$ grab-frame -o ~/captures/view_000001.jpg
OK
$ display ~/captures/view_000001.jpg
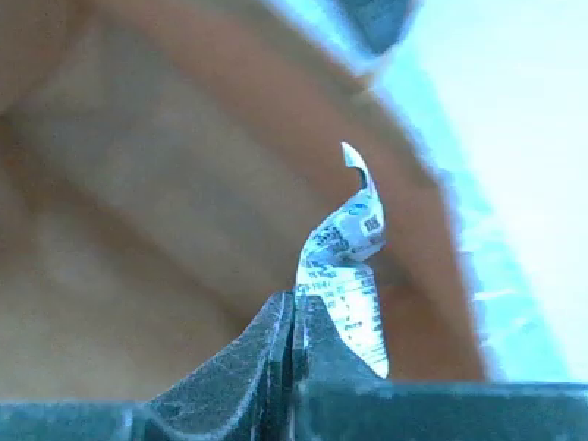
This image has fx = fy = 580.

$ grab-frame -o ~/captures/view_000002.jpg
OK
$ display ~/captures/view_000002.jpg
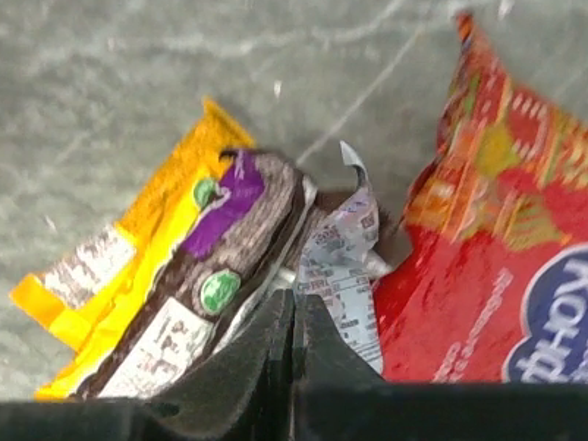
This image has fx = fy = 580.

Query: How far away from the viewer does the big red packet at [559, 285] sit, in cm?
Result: 24.9 cm.
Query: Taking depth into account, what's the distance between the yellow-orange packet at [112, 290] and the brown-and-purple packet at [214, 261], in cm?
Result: 4.6 cm.
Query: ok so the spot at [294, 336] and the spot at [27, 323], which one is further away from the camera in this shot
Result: The spot at [27, 323].
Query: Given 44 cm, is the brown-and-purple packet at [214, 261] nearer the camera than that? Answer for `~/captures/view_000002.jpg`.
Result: Yep.
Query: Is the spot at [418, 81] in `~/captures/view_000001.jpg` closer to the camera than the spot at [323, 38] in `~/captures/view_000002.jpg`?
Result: Nope.
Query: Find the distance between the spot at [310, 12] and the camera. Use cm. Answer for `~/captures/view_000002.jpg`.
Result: 29.1 cm.
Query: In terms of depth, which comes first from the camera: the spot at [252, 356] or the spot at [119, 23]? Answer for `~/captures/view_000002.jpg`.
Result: The spot at [252, 356].
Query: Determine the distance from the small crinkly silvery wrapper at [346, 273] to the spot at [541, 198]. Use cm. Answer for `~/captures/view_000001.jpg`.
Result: 57.9 cm.
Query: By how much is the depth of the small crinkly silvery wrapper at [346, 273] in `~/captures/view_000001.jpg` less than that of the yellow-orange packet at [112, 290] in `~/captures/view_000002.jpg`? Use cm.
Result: 9.0 cm.
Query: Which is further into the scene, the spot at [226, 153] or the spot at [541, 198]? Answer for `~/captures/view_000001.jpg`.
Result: The spot at [541, 198].
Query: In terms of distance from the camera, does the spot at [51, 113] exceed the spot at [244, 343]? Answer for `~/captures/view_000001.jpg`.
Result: Yep.
